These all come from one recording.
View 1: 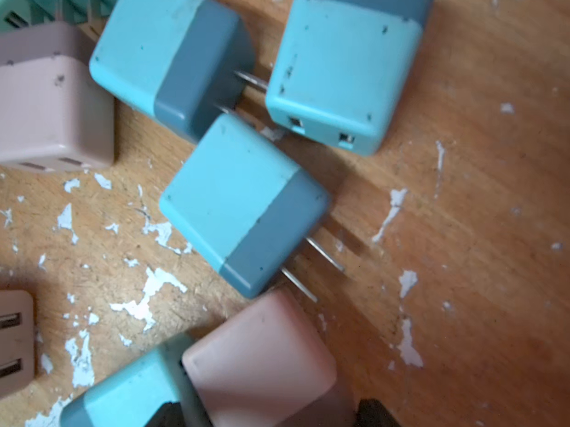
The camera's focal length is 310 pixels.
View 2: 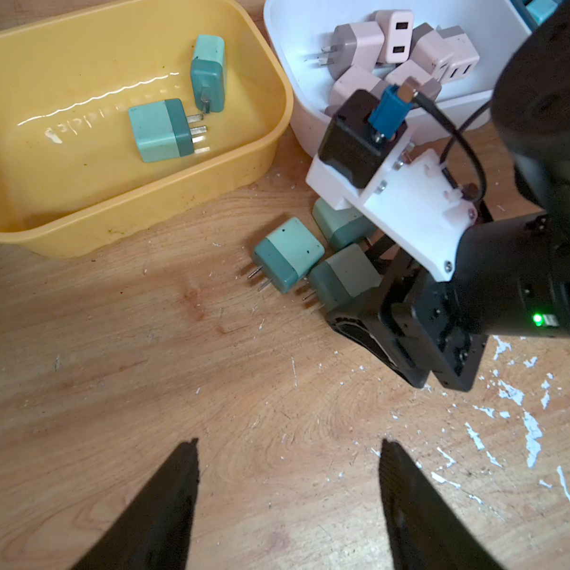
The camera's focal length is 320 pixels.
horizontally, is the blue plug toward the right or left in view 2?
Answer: Right.
